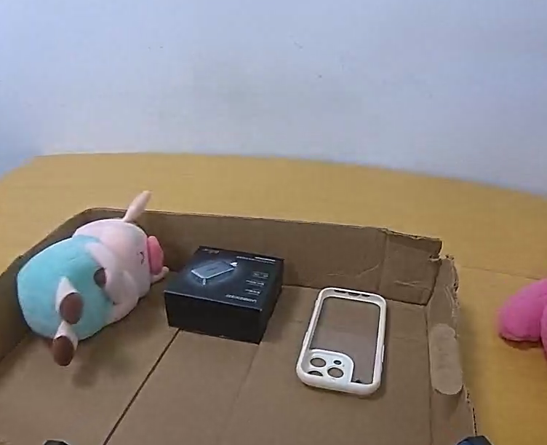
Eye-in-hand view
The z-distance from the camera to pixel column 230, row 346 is 16.4 inches.
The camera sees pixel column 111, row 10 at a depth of 35.9 inches.
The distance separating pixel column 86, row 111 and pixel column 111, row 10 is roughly 10.4 inches.
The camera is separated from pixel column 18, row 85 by 40.8 inches.
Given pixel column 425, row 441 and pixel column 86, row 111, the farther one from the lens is pixel column 86, row 111.
